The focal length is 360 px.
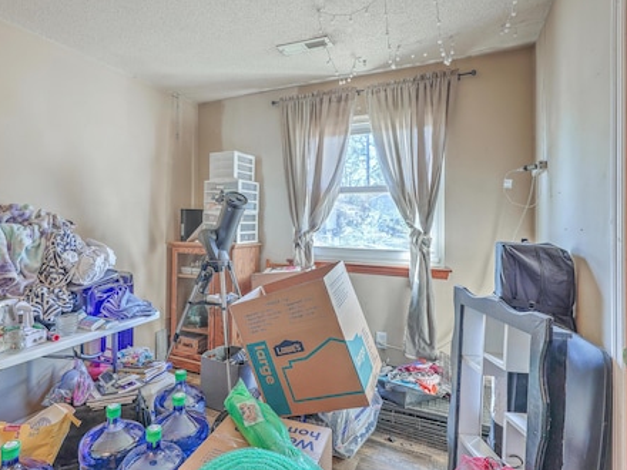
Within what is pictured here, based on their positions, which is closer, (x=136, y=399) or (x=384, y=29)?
(x=136, y=399)

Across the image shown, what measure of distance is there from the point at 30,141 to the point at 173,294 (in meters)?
1.70

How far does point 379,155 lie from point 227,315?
5.57 feet

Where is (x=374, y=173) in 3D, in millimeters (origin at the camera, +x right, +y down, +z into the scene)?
(483, -528, 3107)

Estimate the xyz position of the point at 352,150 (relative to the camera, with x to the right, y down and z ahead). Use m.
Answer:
(0.31, -0.74, 3.15)

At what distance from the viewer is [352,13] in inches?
83.1

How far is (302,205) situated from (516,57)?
186 cm

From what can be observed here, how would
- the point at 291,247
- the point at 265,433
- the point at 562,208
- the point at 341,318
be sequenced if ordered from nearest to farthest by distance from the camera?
the point at 265,433, the point at 341,318, the point at 562,208, the point at 291,247

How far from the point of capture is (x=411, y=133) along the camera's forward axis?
2834mm

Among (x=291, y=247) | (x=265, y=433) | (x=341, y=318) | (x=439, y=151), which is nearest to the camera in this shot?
(x=265, y=433)

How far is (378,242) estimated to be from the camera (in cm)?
310

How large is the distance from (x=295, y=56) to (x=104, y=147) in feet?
5.32

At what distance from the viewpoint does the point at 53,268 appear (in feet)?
6.28

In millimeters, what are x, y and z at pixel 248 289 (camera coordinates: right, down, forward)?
(-599, 486, 3174)

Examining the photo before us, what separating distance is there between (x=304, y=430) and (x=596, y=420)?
0.93 m

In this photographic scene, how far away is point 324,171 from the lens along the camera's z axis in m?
3.12

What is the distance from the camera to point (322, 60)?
2703 mm

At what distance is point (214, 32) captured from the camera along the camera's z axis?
221 cm

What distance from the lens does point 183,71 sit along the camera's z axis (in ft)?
9.07

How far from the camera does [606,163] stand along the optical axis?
1.30 meters

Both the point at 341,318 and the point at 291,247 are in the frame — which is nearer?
the point at 341,318

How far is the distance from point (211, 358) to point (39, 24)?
2316mm

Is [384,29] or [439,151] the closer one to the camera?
[384,29]
